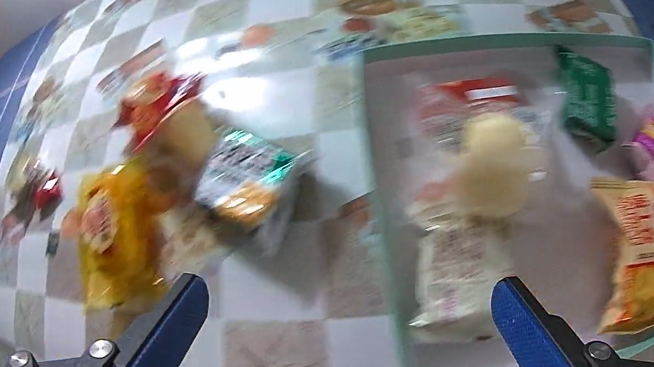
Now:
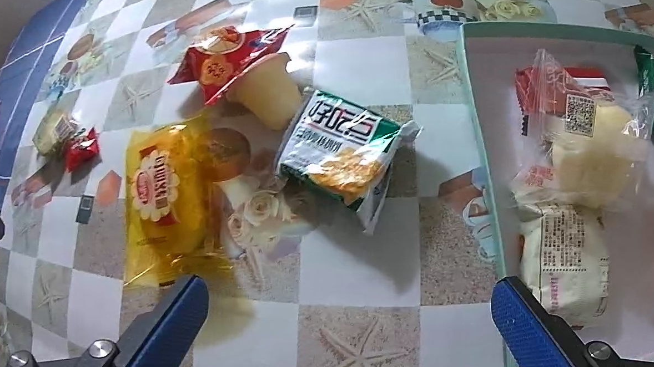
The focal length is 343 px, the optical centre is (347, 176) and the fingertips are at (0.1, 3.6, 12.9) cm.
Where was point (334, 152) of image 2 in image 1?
[238, 185]
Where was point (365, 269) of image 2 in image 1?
[275, 287]
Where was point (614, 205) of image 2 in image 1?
[520, 214]
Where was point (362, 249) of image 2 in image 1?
[273, 269]
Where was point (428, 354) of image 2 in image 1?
[337, 363]
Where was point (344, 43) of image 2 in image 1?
[259, 79]
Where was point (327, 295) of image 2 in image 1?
[245, 311]
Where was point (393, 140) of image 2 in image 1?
[290, 170]
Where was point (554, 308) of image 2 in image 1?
[450, 320]
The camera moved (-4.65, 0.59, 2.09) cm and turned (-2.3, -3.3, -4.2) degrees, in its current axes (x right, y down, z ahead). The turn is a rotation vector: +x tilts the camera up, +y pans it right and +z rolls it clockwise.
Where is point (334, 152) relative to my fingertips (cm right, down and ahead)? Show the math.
In image 1: (238, 185)
Lens distortion: small
Corrected for the turn = (238, 185) rotated by (2.3, 3.3, 4.2) degrees = (259, 164)
Shift in x = 259 - 334 = -75 px
Pixels from centre = 259 - 347 = -88 px
Depth = (focal length * move right - pixels from centre * move ahead) / shift = (343 * (-4.65) - (-88) * 2.09) / (-75) = (-1594.95 - (-183.92)) / (-75) = -1411.03 / (-75) = 18.8 cm
Right of the camera = (x - centre x) * depth / focal length = (334 - 347) * 18.8 / 343 = -0.7 cm
Down from the camera = (y - centre y) * depth / focal length = (152 - 176) * 18.8 / 343 = -1.3 cm
From the fingertips = (right, down, depth) - fingertips = (-0.7, -1.3, 18.8) - (0.1, 3.6, 12.9) = (-0.8, -4.9, 5.9) cm
Would the fingertips close on that exact spot? no
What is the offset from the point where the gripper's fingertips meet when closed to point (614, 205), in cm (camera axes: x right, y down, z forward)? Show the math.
In image 1: (520, 214)
Lens distortion: too large to triangulate
Depth ≈ 14.2 cm
Right of the camera ≈ 14.4 cm
Down from the camera ≈ 1.5 cm
From the fingertips = (right, down, depth) - fingertips = (14.4, 1.5, 14.2) - (0.1, 3.6, 12.9) = (14.3, -2.1, 1.3) cm
Would the fingertips close on that exact spot? no
